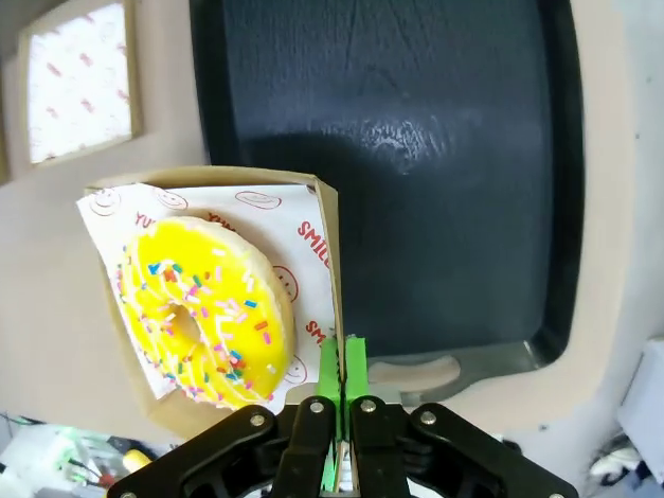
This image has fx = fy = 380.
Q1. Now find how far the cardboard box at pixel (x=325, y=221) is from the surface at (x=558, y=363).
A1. I get 13.1 inches.

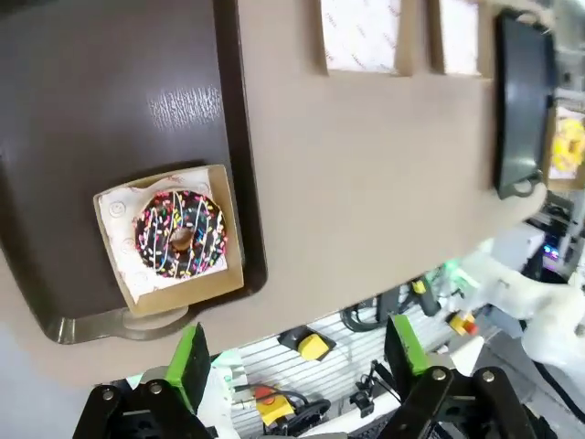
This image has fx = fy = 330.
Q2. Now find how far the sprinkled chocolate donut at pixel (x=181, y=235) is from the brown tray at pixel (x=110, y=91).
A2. I get 6.2 inches.

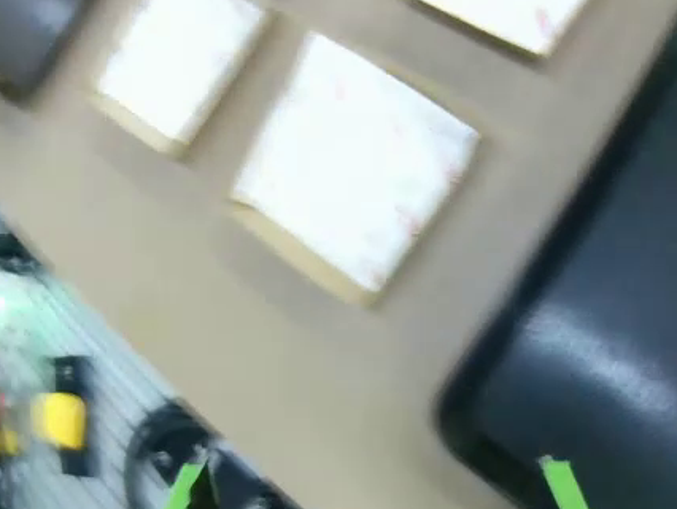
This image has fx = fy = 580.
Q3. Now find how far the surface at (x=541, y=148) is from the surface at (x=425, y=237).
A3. I get 3.9 inches.

